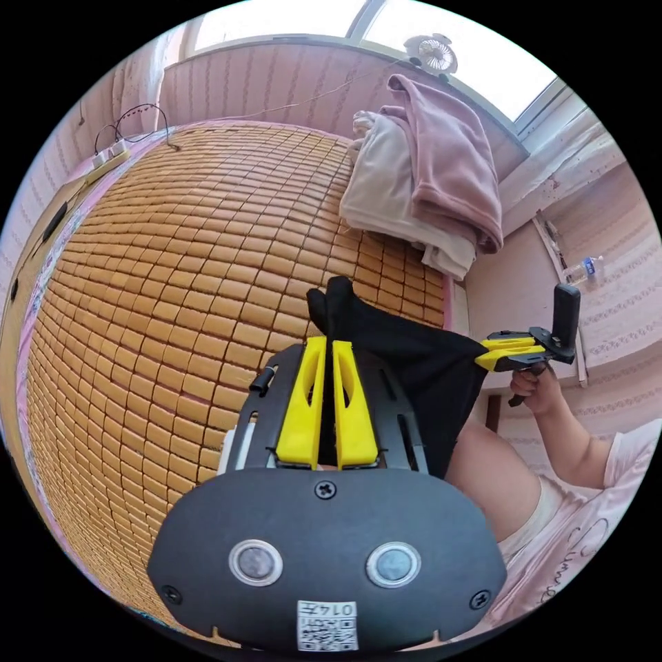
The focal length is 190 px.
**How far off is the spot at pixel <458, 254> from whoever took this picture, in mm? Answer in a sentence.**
The camera is separated from the spot at pixel <458, 254> by 283 millimeters.

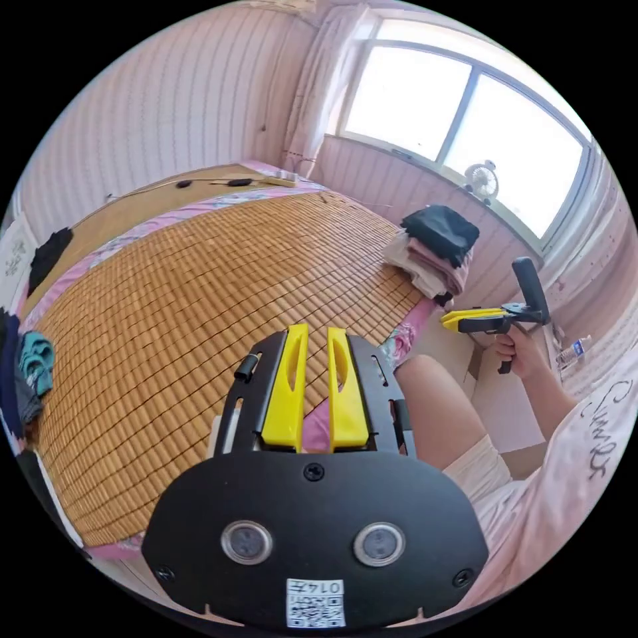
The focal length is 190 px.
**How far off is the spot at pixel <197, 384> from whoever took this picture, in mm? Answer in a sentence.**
The camera is separated from the spot at pixel <197, 384> by 314 millimeters.

